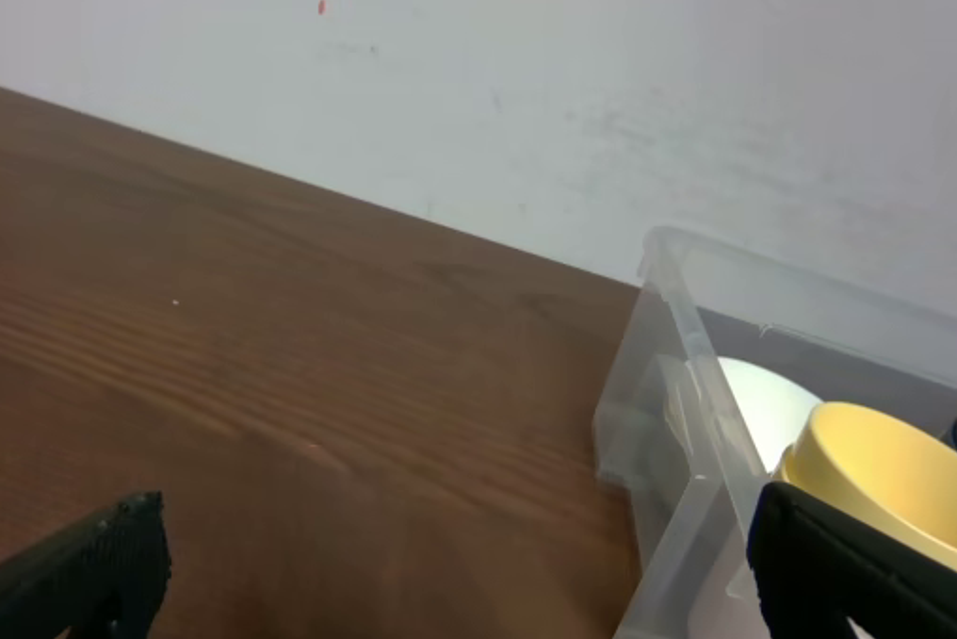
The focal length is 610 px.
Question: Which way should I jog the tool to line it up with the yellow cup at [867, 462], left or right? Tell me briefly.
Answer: Compared with the jaws, the yellow cup at [867, 462] is off to the right.

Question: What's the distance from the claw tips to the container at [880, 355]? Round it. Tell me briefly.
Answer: Measured at the fingertips, my distance to the container at [880, 355] is 41 cm.

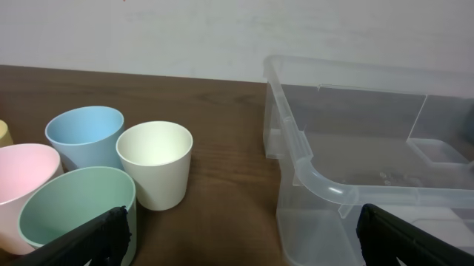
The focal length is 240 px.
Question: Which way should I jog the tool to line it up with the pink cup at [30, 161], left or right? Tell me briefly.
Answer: Compared with the jaws, the pink cup at [30, 161] is off to the left.

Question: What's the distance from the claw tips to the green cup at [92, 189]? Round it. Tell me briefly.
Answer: Measured at the fingertips, my distance to the green cup at [92, 189] is 18 cm.

